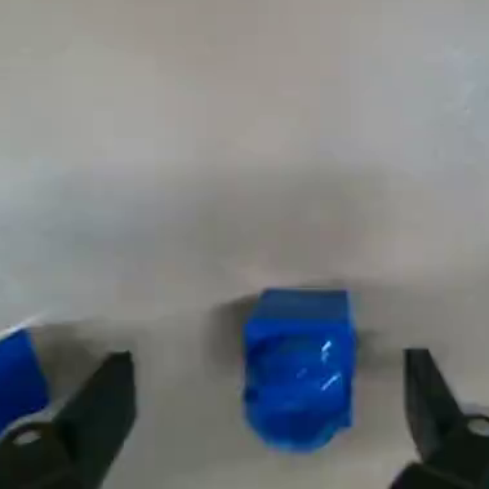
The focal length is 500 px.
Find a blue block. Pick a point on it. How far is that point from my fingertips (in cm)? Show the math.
Where the fingertips would meet: pixel (273, 356), depth ~ 15.6 cm
Blue block: pixel (301, 337), depth ~ 14.0 cm
Ahead = object depth - fingertip depth = 14.0 - 15.6 = -1.6 cm
Right of the fingertips ~ 0.9 cm
Down from the fingertips ~ -1.1 cm
Total distance = sqrt(ahead**2 + right**2 + down**2) = sqrt((-1.6)**2 + 0.9**2 + (-1.1)**2) = 2.1 cm
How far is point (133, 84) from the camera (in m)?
0.184
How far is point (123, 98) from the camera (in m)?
0.184
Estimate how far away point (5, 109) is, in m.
0.188
